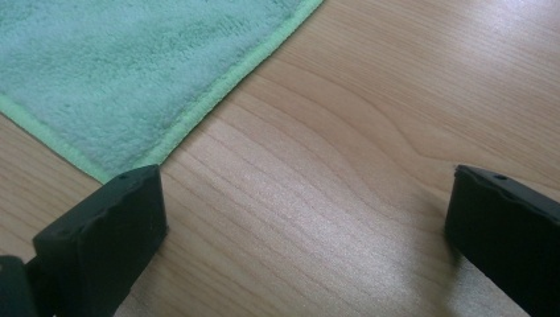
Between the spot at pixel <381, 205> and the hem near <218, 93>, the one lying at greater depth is the hem near <218, 93>.
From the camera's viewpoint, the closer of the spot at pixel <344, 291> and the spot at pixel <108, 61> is the spot at pixel <344, 291>.
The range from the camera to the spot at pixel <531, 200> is 6 centimetres.
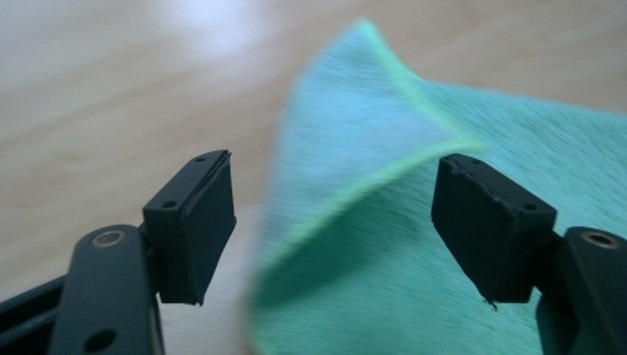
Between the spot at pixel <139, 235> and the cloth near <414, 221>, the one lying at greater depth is the cloth near <414, 221>.
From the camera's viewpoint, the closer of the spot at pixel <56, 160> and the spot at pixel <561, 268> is the spot at pixel <561, 268>.
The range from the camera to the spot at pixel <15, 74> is 19 centimetres.
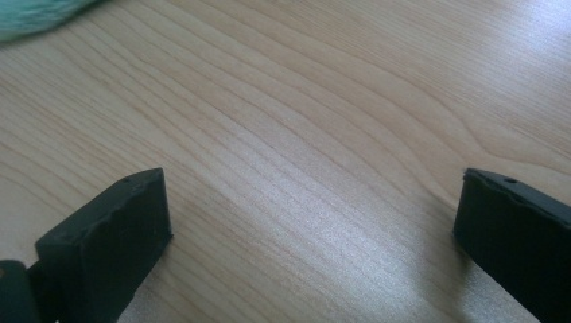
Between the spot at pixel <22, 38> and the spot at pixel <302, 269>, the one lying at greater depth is the spot at pixel <22, 38>.
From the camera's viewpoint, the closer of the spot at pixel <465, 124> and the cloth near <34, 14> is the spot at pixel <465, 124>.
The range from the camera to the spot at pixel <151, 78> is 13 centimetres.
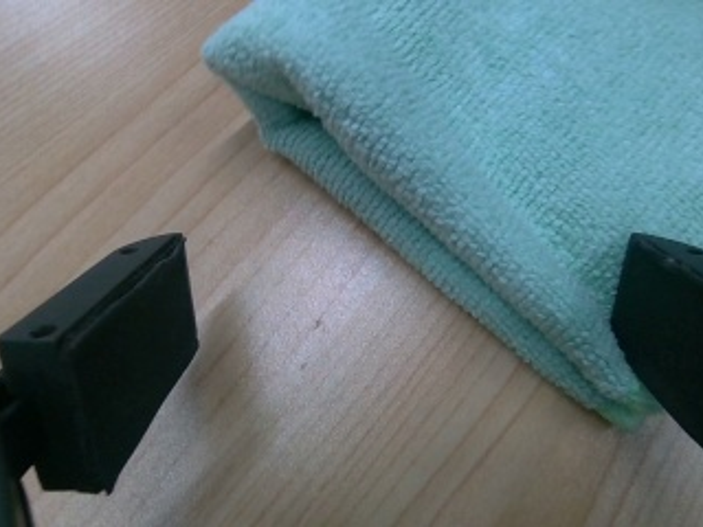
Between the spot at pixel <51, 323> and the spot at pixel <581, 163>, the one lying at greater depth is the spot at pixel <581, 163>.
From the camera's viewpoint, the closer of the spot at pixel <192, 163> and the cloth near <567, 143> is the cloth near <567, 143>.
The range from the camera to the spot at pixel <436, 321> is 11 centimetres.
